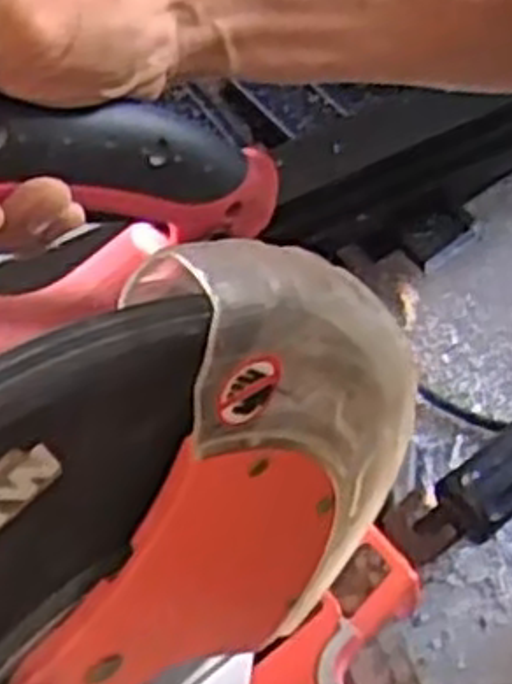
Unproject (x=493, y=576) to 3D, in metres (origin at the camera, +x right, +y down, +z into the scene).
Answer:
(0.129, 0.126, 0.617)

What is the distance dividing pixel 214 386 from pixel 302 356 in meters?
0.034

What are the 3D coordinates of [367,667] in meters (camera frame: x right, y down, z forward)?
(0.053, 0.151, 0.545)

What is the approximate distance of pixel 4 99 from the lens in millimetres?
349

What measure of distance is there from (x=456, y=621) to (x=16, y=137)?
1.234ft

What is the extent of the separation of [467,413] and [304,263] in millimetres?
340

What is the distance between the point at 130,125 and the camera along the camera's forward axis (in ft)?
1.261

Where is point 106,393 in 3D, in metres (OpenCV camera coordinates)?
(-0.040, 0.013, 0.312)

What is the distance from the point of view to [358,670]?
544 mm

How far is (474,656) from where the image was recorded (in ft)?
1.953

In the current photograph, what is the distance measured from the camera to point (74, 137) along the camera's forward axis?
1.206ft

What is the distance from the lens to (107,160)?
0.380m

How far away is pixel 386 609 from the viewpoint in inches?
21.68

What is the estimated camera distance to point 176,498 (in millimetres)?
336

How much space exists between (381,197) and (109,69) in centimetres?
35.8

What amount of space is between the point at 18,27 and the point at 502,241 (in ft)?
1.513

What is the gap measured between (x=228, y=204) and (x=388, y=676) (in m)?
0.249

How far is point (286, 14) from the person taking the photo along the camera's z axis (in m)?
0.401
